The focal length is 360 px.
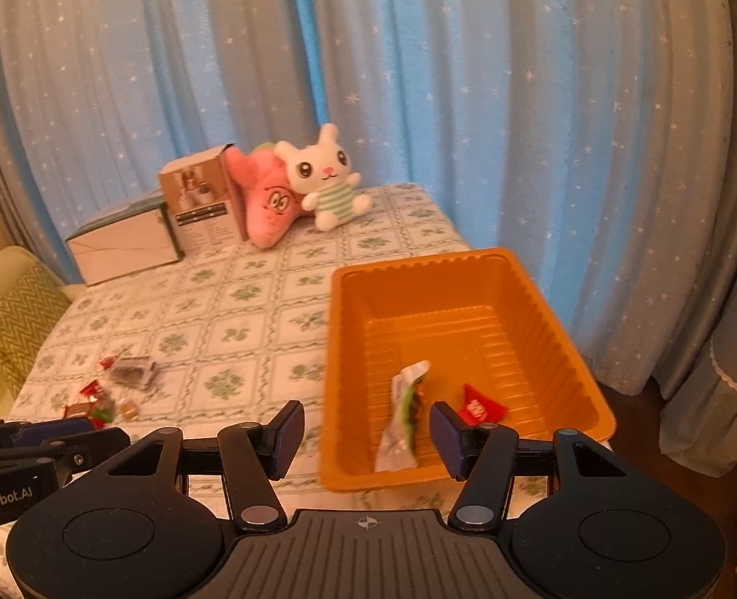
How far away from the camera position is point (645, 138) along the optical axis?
2.252 ft

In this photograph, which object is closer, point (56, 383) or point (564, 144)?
point (56, 383)

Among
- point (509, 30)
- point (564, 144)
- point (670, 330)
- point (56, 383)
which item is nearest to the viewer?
point (56, 383)

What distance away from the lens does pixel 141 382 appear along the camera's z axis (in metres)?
0.39

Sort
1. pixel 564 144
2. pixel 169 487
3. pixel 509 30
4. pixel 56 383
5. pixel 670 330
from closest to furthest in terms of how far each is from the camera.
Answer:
pixel 169 487 → pixel 56 383 → pixel 509 30 → pixel 564 144 → pixel 670 330

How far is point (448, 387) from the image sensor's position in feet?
1.16

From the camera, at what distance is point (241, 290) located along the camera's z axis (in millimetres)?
543

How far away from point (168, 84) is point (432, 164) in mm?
768

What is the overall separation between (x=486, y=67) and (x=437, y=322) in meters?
0.64

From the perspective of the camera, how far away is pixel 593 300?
40.85 inches

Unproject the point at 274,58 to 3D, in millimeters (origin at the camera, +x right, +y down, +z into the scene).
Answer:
(-201, -529, 661)

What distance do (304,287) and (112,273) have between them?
1.599ft

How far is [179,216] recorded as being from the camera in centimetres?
64.4

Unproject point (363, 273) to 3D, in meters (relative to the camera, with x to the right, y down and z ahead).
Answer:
(-0.006, -0.031, 0.427)

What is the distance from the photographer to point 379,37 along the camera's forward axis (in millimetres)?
637

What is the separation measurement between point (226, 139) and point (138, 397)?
731 millimetres

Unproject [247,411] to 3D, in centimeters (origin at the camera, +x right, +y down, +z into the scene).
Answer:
(-12.7, 11.6, 35.8)

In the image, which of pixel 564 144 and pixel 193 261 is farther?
pixel 564 144

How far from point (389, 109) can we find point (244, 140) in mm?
379

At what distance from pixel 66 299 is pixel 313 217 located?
3.724 feet

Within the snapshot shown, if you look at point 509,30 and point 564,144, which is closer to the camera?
point 509,30

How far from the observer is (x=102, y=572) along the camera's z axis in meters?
0.03

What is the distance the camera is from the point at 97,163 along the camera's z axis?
2.991 feet
